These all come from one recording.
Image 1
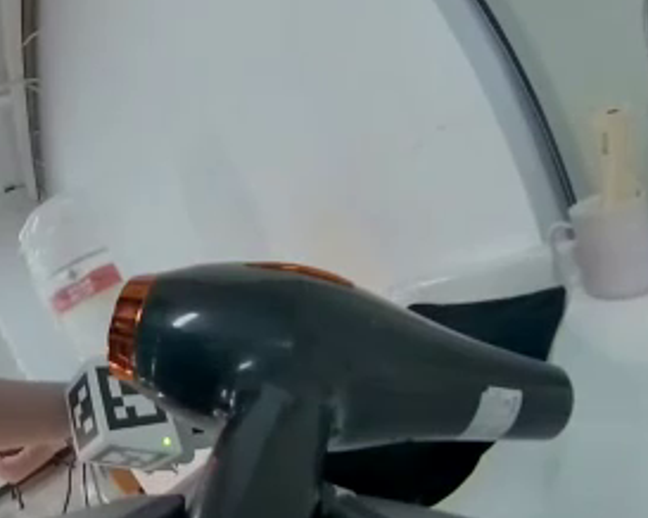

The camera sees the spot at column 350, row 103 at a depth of 57.6 centimetres.
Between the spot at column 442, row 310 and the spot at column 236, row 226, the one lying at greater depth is the spot at column 236, row 226.
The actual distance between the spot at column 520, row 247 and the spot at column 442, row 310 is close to 13.8 centimetres.
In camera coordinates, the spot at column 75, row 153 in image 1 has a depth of 171.7 centimetres.
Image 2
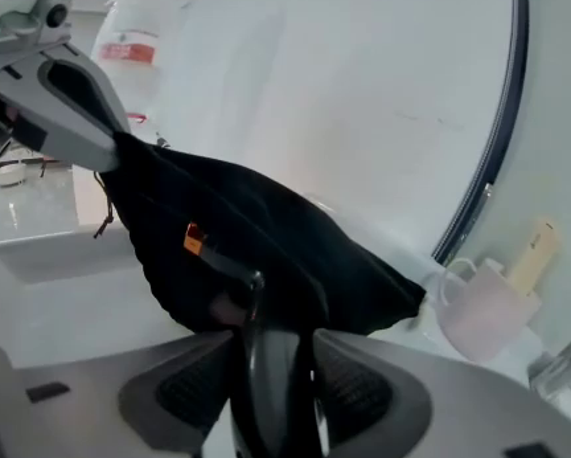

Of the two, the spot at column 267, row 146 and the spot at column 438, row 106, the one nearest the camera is the spot at column 438, row 106.
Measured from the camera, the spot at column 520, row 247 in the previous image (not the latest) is 47.9 centimetres away.
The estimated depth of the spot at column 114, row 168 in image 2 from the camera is 11.1 centimetres.
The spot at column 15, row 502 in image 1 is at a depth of 175.1 centimetres.
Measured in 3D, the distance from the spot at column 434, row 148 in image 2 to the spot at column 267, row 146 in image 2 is 39.5 centimetres.
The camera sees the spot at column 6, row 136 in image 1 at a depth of 220.9 centimetres.
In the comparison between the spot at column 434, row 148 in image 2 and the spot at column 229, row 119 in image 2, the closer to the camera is the spot at column 434, row 148 in image 2.
